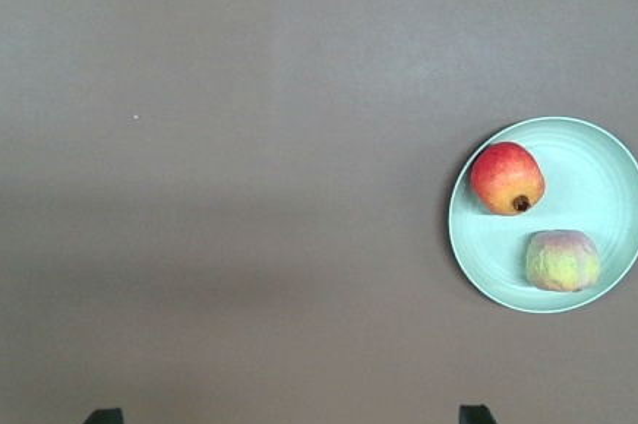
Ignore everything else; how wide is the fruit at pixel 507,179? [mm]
Somewhere near 68 millimeters.
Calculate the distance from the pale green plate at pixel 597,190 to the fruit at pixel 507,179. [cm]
Roughly 13.4 centimeters.
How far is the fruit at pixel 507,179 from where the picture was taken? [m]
0.589 meters from the camera.
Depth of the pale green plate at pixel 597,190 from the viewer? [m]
Somewhere near 0.645 meters.
